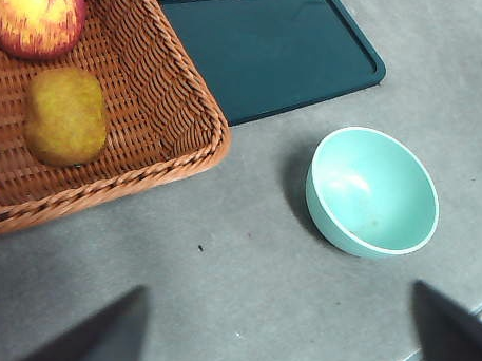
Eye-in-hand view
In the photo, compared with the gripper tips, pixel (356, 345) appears lower.
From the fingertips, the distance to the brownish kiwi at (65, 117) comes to 10.1 in.
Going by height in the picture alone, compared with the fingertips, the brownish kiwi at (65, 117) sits higher.
